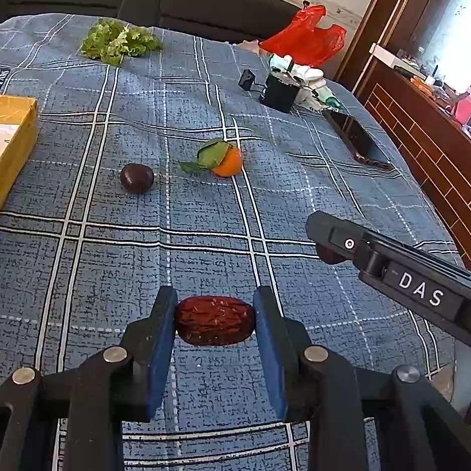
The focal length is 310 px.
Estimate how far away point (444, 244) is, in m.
0.340
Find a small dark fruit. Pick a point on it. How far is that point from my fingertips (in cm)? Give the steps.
Where the fingertips would meet: pixel (215, 294), depth ≈ 13.1 cm
Small dark fruit: pixel (137, 178), depth ≈ 25.8 cm
Ahead = object depth − fingertip depth = 25.8 − 13.1 = 12.7 cm
Right of the fingertips ≈ -6.7 cm
Down from the fingertips ≈ -6.5 cm
Distance = √(ahead² + right² + down²) = √(12.7² + (-6.7)² + (-6.5)²) = 15.8 cm
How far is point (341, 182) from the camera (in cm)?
38.6
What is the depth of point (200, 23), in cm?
131.1
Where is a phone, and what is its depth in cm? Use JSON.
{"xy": [366, 151], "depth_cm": 45.3}
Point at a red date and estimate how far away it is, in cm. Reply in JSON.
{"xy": [204, 319], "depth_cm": 11.2}
